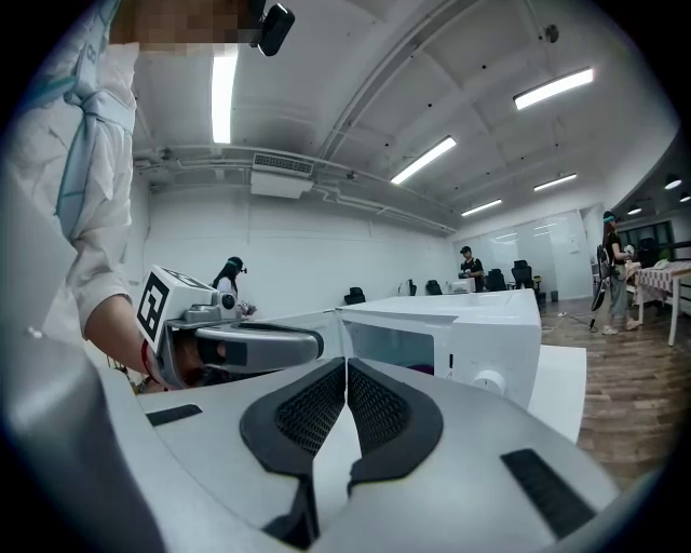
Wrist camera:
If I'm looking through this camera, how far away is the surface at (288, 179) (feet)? 7.4
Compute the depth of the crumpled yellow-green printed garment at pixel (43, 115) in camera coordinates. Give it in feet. Not visible.
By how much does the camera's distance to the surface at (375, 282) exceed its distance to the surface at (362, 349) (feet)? 10.1
